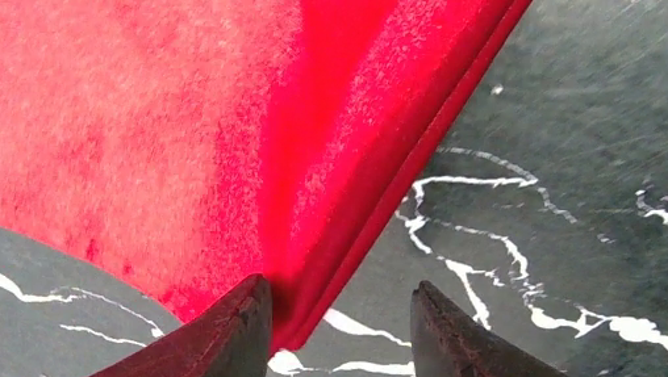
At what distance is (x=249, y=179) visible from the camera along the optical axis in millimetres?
134

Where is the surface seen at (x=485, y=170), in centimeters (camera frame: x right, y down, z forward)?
(3.8, -0.5, 14.2)

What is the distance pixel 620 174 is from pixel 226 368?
0.343ft

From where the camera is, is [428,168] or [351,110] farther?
[428,168]

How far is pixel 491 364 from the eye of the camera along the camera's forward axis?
86 millimetres

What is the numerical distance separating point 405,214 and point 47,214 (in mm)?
93

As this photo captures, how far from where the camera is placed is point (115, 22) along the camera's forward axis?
0.404ft

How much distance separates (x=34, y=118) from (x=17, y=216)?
3.2 centimetres

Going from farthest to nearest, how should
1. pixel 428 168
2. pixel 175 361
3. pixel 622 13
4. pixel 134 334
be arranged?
pixel 134 334 > pixel 428 168 > pixel 622 13 > pixel 175 361

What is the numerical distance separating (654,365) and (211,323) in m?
0.139

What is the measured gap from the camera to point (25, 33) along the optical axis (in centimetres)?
12.7

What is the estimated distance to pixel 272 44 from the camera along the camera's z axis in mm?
119

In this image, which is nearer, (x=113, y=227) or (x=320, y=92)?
(x=320, y=92)

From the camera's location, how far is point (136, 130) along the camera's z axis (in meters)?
0.133

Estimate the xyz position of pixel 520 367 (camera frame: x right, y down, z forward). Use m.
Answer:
(0.029, 0.028, 0.086)

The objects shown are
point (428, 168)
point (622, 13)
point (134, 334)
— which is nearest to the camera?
point (622, 13)

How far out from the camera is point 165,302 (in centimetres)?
15.7

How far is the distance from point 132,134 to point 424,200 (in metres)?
0.073

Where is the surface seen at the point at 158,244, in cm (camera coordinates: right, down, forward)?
(-4.5, 1.5, 14.7)

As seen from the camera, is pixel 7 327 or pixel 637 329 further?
pixel 7 327

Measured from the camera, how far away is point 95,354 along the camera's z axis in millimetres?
191

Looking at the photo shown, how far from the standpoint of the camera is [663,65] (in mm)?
125
